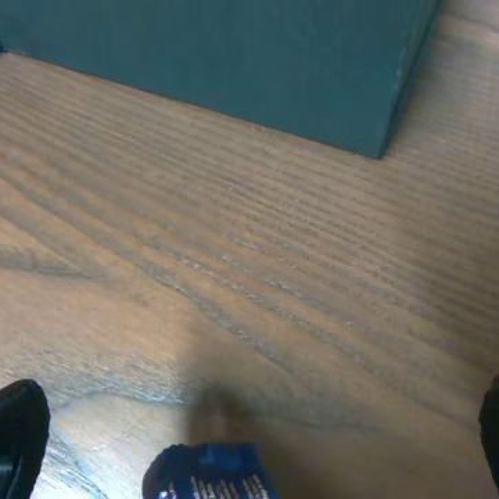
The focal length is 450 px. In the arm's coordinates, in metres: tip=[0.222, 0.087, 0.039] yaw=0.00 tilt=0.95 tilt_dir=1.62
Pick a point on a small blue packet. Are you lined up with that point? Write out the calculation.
Small blue packet: at (211, 470)
Spot straight below the gripper: (271, 441)
Error right in the image ≈ -0.015 m
Error up in the image ≈ -0.009 m
Image right, in the arm's axes = (cos(yaw), sin(yaw)) = (cos(0.00), sin(0.00)) = (1.000, 0.000)
Image up, in the arm's axes = (-sin(yaw), cos(yaw)) = (0.000, 1.000)
Move = error right * image right + error up * image up = -0.015 * (1.000, 0.000) + (-0.009) * (0.000, 1.000) = (-0.015, -0.009) m
Goal = tip + move = (0.222, 0.087) + (-0.015, -0.009) = (0.207, 0.078) m
Distance to move = sqrt((-0.015)^2 + (-0.009)^2) = 0.017 m
Lined up (within 0.02 m)? 0.017 < 0.02, so yes
